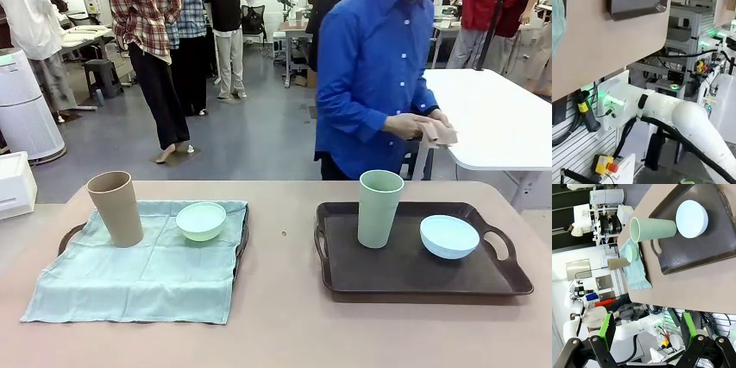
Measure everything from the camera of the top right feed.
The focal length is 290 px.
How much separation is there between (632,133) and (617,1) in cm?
200.8

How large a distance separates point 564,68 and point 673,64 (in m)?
2.064

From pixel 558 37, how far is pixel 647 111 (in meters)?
0.576

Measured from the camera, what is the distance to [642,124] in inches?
102.75

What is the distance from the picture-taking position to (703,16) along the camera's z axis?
2.430 m

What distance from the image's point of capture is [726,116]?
2.630 metres

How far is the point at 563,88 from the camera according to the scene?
65.4 centimetres

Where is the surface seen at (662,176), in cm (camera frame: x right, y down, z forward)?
(28.1, 122.3, 412.0)

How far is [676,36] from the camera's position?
305.2cm

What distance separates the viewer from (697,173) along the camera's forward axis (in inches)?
164.02

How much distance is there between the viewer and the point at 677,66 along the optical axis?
8.605 ft

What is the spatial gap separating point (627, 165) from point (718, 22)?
4.852 ft

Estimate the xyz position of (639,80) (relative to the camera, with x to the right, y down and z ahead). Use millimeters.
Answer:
(-52, -128, 3287)

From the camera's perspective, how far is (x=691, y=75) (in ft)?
8.375

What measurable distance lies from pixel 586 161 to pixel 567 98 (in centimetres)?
34.4

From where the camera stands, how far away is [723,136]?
2.625m

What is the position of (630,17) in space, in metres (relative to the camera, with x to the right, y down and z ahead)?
(-0.037, -0.213, 0.811)
